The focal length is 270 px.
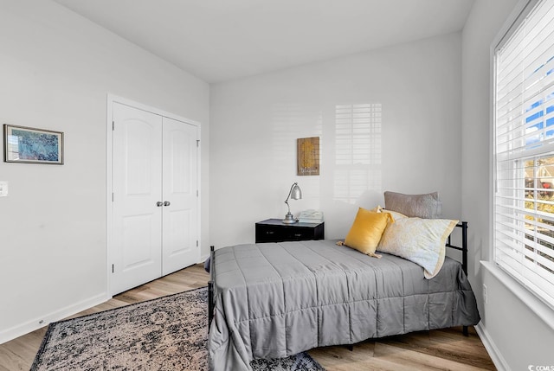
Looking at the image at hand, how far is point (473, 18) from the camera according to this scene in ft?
7.65

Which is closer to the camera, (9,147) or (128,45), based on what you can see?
(9,147)

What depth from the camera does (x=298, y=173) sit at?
140 inches

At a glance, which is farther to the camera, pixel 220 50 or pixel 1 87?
pixel 220 50

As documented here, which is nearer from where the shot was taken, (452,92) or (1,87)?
(1,87)

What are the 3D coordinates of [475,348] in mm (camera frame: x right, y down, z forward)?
(1388, 1137, 1903)

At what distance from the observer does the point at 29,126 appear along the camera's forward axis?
218 cm

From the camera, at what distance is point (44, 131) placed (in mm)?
2260

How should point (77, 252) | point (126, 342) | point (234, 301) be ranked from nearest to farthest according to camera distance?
1. point (234, 301)
2. point (126, 342)
3. point (77, 252)

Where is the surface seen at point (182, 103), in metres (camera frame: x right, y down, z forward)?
(-1.29, -1.12, 3.70)

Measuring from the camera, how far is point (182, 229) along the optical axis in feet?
12.3

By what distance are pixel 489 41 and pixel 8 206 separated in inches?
148

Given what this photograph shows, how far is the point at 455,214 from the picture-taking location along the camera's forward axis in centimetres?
276

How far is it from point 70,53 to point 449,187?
152 inches

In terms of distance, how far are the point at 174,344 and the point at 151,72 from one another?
115 inches

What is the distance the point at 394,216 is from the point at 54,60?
3250mm

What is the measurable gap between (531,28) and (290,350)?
2289 millimetres

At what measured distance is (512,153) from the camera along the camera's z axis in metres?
1.70

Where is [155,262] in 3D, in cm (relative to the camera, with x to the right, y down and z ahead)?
(-149, 94, 333)

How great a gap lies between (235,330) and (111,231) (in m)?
2.01

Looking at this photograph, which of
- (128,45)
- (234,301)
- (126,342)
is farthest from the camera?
(128,45)

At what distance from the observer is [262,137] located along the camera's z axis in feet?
12.5

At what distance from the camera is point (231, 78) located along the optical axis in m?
3.96
